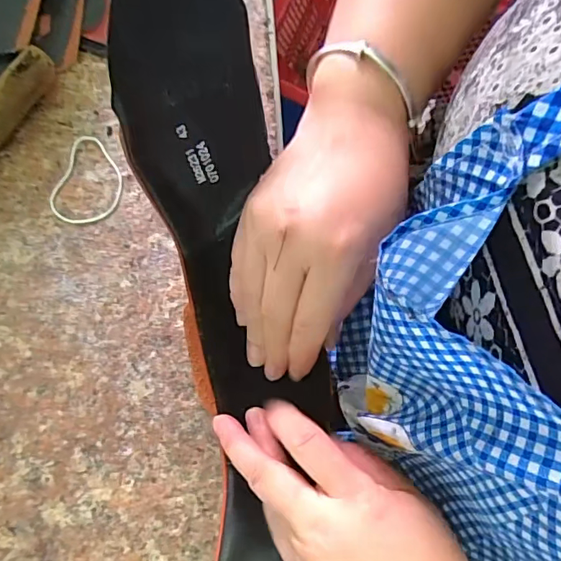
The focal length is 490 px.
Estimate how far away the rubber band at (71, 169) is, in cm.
31.7
